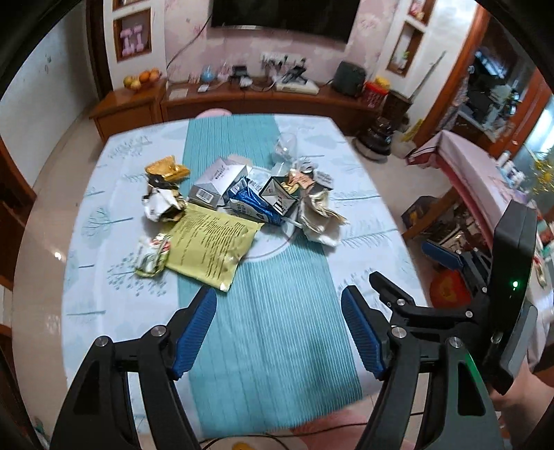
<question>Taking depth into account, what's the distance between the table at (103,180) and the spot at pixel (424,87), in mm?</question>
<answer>2504 mm</answer>
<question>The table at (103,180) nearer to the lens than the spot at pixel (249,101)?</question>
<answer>yes</answer>
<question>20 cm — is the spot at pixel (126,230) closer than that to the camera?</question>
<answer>no</answer>
